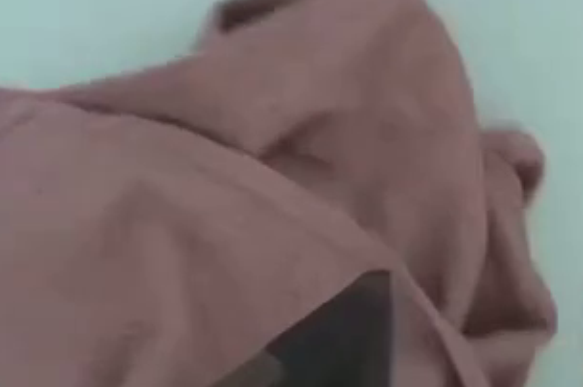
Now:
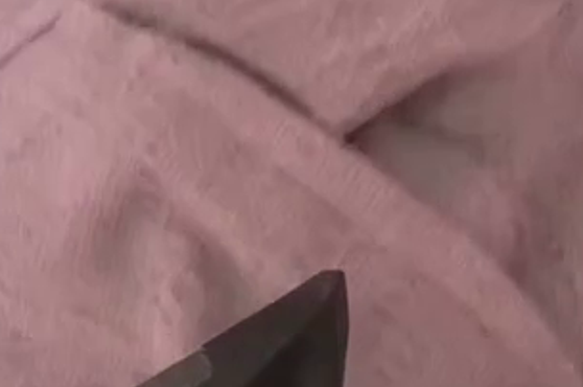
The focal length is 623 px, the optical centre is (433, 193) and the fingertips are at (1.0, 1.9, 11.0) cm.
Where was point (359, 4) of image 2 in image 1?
[256, 90]
